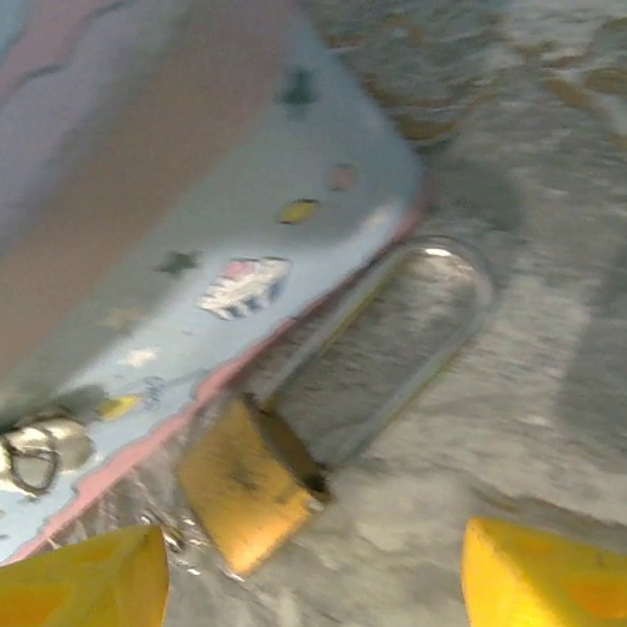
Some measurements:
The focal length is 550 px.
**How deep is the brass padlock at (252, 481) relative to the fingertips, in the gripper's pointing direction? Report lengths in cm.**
Roughly 2.0 cm ahead of the tips.

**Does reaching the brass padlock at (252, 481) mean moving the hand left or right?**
left

